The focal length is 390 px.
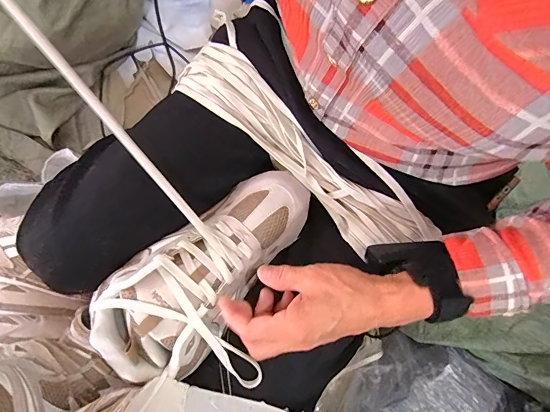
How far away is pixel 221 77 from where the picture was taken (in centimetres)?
39.1

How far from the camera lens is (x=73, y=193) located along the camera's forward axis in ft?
1.19

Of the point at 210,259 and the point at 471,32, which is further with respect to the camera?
the point at 210,259

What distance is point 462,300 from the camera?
283 mm

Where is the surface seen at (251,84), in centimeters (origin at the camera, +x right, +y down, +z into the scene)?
(-2.4, -12.2, 39.2)

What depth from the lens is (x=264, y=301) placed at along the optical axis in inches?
13.91

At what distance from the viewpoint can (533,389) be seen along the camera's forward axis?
638 millimetres

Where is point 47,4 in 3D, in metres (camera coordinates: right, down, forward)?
(-0.345, -0.306, 0.594)

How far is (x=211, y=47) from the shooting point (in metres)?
0.42

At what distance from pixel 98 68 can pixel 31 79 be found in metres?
0.12

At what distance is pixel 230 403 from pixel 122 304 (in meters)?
0.13

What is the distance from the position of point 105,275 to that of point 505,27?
358mm

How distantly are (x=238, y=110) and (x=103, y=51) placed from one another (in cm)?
45.9

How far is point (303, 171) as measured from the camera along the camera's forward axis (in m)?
0.40

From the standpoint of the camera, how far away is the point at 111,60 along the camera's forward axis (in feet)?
2.47

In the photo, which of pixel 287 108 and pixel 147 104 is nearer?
pixel 287 108

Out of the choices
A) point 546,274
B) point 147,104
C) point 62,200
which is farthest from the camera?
point 147,104

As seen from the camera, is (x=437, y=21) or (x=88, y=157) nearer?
(x=437, y=21)

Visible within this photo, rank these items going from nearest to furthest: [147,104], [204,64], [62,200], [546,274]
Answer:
1. [546,274]
2. [62,200]
3. [204,64]
4. [147,104]

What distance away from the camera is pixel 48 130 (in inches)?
28.26

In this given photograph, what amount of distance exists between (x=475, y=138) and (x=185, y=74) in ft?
1.05

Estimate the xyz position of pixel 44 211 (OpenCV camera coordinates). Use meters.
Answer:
(-0.211, 0.005, 0.357)

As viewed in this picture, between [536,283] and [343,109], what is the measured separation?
19.4 centimetres
